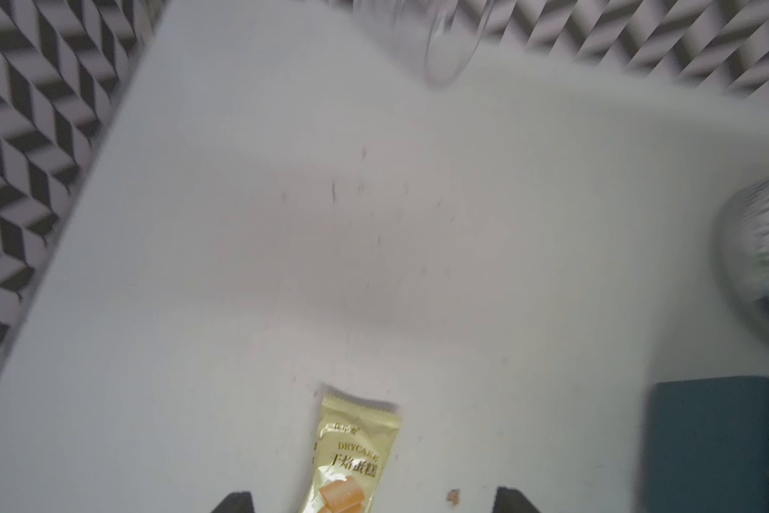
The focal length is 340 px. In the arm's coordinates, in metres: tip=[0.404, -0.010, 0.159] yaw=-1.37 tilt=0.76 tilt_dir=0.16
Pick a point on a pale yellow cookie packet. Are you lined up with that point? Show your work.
Pale yellow cookie packet: pixel (342, 471)
Where the gripper would land, going straight down: (332, 433)
Gap right in the image ≈ 0.007 m
Gap up in the image ≈ -0.024 m
Image right, in the arm's axes = (cos(yaw), sin(yaw)) = (cos(-1.37), sin(-1.37)) = (0.199, -0.980)
Image up, in the arm's axes = (-sin(yaw), cos(yaw)) = (0.980, 0.199)
Move = gap right · image right + gap up · image up = 0.007 · (0.199, -0.980) + (-0.024) · (0.980, 0.199) = (-0.022, -0.012) m
Goal = tip + move = (0.404, -0.010) + (-0.022, -0.012) = (0.382, -0.022) m
Length of the move = √((-0.022)² + (-0.012)²) = 0.025 m
Lined up (within 0.02 m)? 0.025 ≥ 0.02, so no
